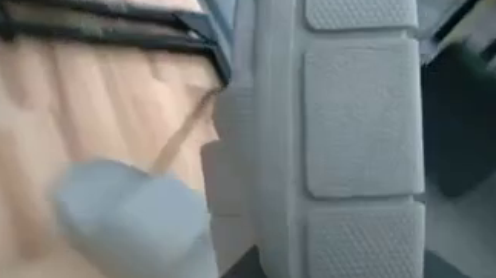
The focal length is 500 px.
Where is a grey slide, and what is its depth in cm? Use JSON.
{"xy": [134, 226], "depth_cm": 39.4}
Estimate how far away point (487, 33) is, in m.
3.39
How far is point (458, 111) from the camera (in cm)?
254.5
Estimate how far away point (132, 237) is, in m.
0.39
